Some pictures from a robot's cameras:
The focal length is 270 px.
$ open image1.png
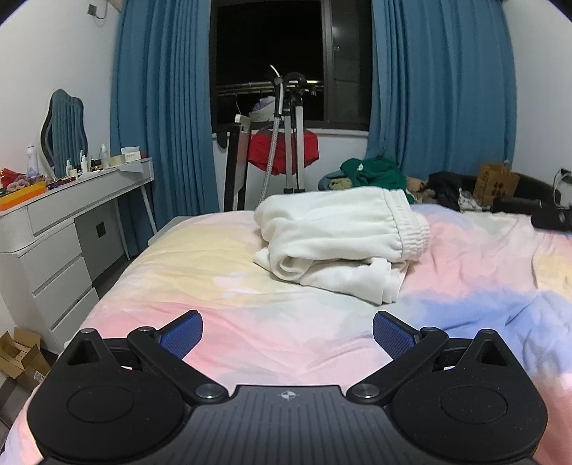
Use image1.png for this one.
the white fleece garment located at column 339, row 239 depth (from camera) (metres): 0.4
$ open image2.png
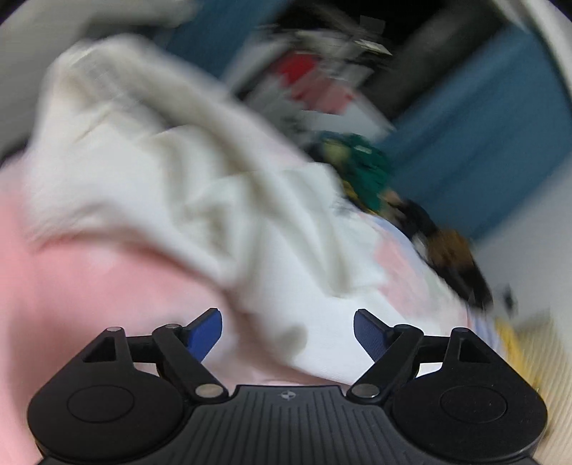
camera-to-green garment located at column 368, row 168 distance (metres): 1.4
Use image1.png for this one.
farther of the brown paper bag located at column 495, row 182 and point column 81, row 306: brown paper bag located at column 495, row 182
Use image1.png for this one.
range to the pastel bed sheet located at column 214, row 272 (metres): 0.4
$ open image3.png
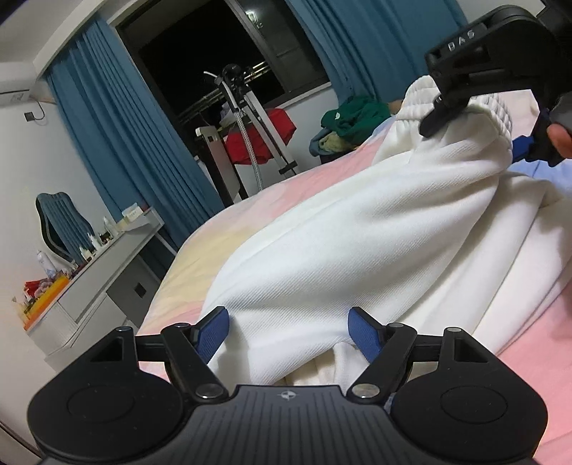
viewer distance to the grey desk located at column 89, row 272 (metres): 1.1
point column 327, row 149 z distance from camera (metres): 1.5
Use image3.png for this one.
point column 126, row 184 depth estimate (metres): 1.9
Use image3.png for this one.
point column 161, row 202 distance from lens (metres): 1.9
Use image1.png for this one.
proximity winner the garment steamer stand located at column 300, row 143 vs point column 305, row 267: point column 305, row 267
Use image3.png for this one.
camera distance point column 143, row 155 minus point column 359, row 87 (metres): 0.3
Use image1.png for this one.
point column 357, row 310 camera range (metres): 0.4
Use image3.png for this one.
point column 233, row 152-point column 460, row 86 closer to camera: point column 460, row 86
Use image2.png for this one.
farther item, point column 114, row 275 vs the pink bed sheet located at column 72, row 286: point column 114, row 275
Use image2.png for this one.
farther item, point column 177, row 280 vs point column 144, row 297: point column 177, row 280
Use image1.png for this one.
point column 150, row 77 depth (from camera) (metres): 1.6
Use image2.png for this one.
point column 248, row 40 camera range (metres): 1.3
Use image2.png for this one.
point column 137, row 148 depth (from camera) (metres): 0.2
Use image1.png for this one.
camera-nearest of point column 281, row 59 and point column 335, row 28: point column 335, row 28
